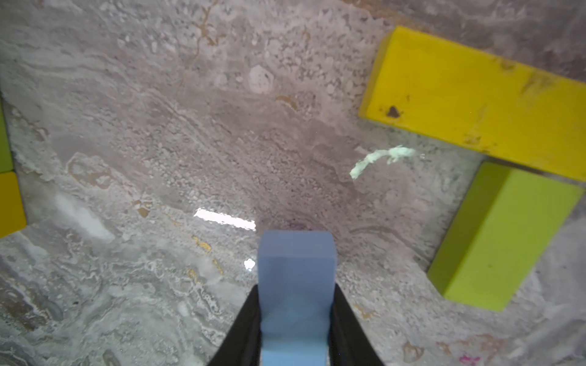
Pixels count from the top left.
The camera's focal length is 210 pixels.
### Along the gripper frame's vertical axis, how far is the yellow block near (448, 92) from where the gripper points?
81 mm up

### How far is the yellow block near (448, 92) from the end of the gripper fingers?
98 mm

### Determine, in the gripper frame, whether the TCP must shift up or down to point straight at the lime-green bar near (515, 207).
up

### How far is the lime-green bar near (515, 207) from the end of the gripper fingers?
97 mm

